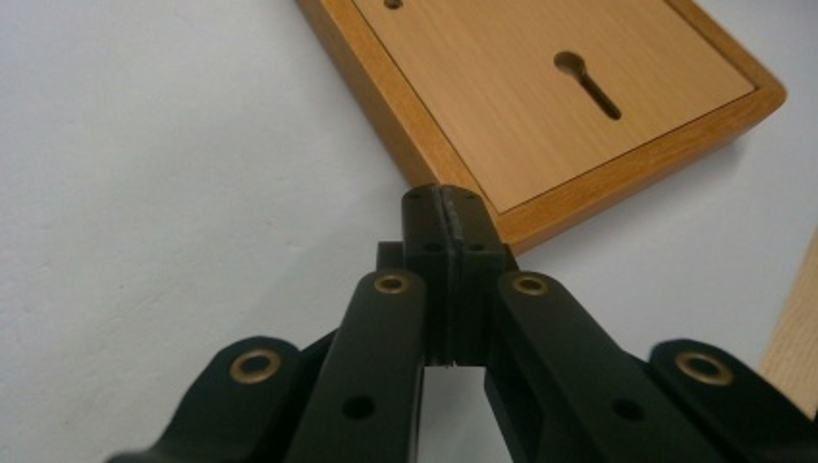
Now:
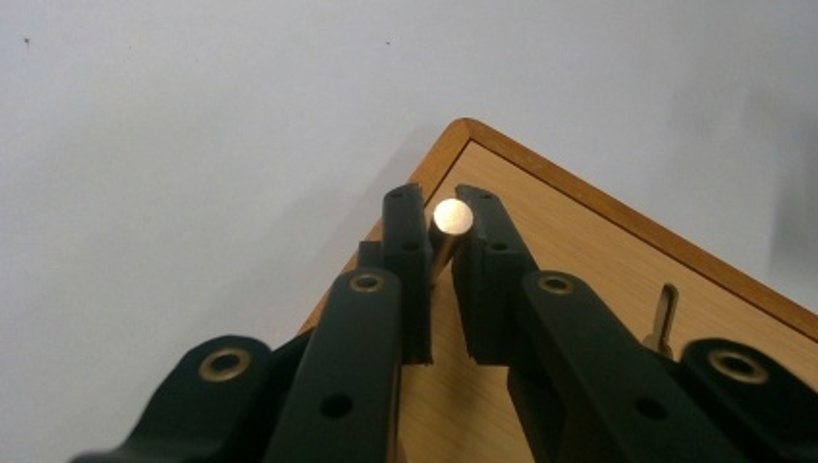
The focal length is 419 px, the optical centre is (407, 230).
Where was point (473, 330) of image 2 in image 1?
on the gripper
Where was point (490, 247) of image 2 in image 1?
on the gripper
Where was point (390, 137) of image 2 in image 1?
out of view
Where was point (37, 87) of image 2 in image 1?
out of view
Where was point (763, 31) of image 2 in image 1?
out of view
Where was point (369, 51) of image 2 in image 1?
out of view
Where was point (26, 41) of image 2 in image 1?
out of view
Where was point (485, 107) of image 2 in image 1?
out of view
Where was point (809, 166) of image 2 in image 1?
out of view
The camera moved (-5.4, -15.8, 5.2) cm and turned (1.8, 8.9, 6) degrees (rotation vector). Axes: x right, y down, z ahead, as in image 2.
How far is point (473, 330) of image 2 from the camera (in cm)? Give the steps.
Match in image 1: it moves with the camera, so can't triangulate
Estimated depth ≈ 8.1 cm
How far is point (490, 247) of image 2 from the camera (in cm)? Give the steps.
Match in image 1: it moves with the camera, so can't triangulate
Estimated depth ≈ 8.1 cm
